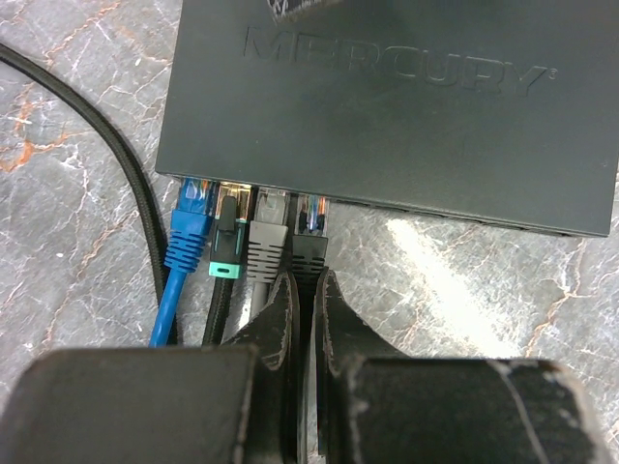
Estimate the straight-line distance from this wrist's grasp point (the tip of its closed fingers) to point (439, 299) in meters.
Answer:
0.05

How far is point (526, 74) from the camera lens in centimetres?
13.1

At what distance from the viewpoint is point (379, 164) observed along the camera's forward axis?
0.427ft

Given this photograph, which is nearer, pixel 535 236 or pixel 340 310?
pixel 340 310

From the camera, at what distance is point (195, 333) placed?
0.15m

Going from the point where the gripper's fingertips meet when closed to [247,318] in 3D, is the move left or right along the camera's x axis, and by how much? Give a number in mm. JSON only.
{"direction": "left", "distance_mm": 26}

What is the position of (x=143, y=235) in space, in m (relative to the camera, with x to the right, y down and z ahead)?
(-0.071, 0.001, 0.156)

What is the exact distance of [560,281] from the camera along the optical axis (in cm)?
15.3

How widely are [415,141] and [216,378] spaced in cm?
11.5

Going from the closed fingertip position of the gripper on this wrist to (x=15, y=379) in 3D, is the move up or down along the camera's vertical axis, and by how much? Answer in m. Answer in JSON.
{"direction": "down", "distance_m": 0.042}

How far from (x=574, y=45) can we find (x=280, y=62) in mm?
103

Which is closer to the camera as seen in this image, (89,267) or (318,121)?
(318,121)

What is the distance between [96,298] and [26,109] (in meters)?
0.09

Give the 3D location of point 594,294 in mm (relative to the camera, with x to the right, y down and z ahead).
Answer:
(113, 25, 152)

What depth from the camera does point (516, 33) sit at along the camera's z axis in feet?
0.43

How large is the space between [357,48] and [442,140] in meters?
0.04

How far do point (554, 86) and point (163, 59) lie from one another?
0.495ft

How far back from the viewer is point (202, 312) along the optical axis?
0.15m

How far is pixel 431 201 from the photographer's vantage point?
0.13 m

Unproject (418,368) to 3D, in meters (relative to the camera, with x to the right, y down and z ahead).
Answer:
(0.009, 0.012, 0.033)

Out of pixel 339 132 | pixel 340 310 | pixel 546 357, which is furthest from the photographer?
pixel 546 357

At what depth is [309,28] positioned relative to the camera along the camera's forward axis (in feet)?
0.43

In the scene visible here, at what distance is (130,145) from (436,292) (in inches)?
5.51

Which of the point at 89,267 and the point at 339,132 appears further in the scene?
the point at 89,267

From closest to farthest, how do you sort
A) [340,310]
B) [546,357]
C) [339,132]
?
[340,310], [339,132], [546,357]

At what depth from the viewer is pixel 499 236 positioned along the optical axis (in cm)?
15.3

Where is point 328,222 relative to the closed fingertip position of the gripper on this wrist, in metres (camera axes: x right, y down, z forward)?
(0.007, -0.023, 0.005)
